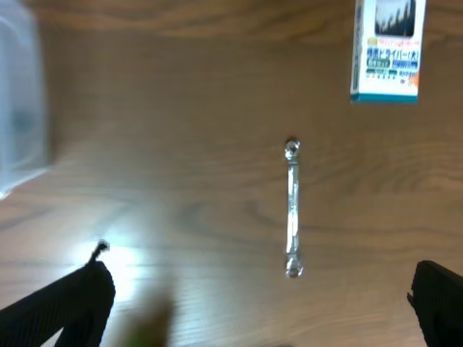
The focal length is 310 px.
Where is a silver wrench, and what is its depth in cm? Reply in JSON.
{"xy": [293, 254], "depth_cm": 38.6}
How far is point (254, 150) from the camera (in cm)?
36.1
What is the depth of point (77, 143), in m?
0.326
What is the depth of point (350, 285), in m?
0.409
